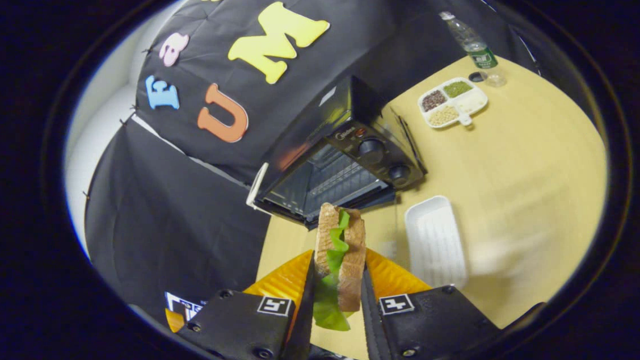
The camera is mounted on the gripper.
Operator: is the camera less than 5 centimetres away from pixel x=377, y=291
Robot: no
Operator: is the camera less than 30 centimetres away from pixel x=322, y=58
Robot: no
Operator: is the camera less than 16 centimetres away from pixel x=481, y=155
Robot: no
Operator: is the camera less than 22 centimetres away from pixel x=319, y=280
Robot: yes
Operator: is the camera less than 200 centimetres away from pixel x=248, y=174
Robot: yes
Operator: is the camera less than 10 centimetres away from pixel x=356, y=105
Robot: no
